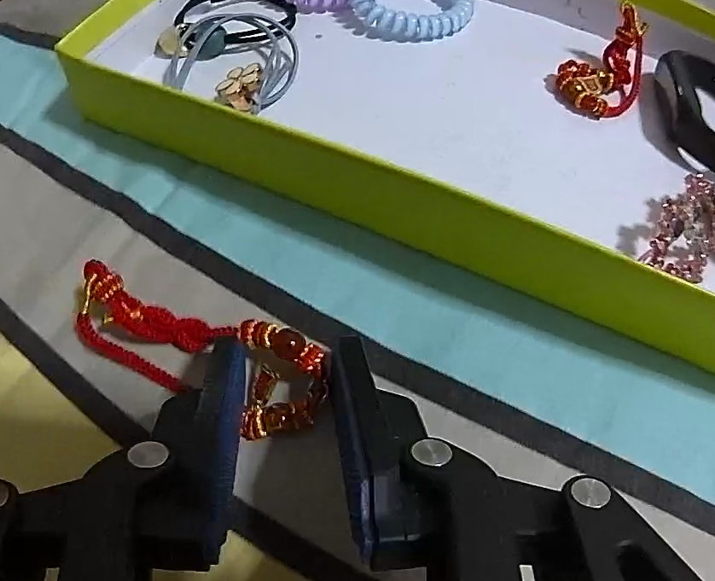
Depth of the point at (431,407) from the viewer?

Depth: 5.0 in.

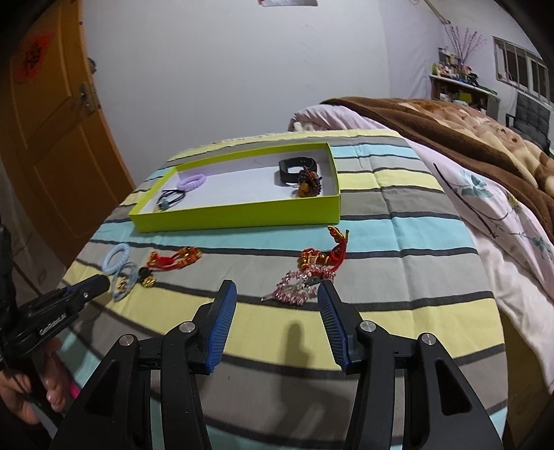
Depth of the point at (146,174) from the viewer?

Depth: 47.8 in.

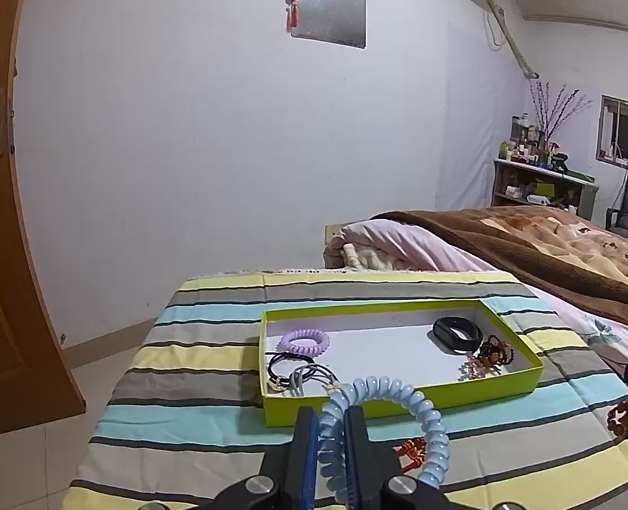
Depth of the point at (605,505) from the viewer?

Depth: 6.0 in.

